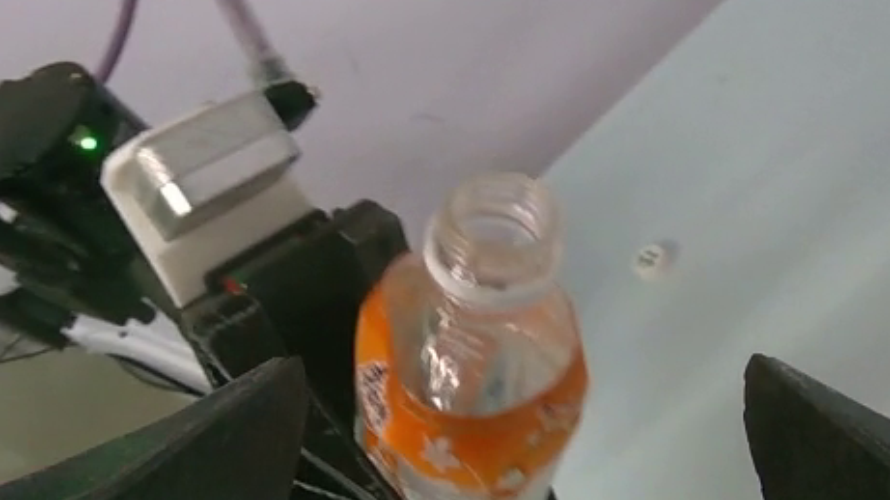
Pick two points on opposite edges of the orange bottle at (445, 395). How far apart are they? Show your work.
True size ≈ 6.0 cm
Opposite edges: (358, 395), (584, 395)
Apparent size = 584 - 358 = 226 px
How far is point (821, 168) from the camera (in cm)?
57.2
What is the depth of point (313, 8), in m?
0.72
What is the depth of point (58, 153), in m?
0.26
